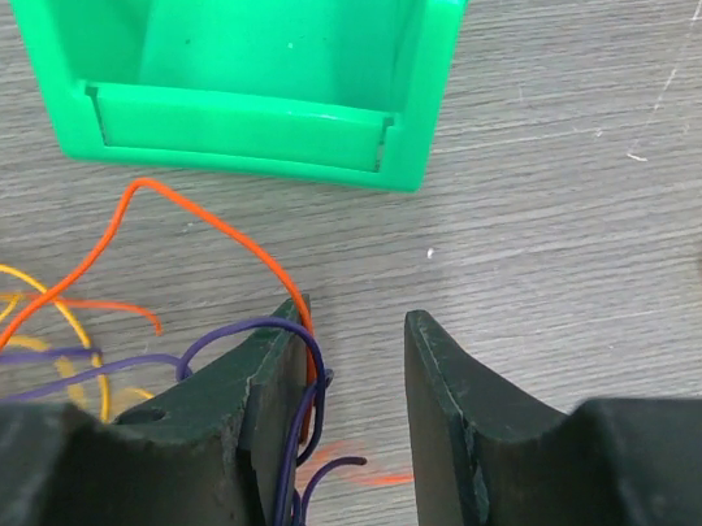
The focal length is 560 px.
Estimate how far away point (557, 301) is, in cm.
22.3
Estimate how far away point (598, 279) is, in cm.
22.5
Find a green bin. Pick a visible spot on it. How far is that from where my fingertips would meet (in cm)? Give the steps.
Where the fingertips would meet: at (355, 319), depth: about 14.9 cm
Green bin: at (247, 57), depth: about 22.1 cm
Forward = object depth - fingertip depth = 22.1 - 14.9 = 7.2 cm
Right of the fingertips: about -4.4 cm
Down from the fingertips: about -9.5 cm
Total distance = sqrt(forward^2 + right^2 + down^2) = sqrt(7.2^2 + (-4.4)^2 + (-9.5)^2) = 12.7 cm
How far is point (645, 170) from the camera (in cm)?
23.1
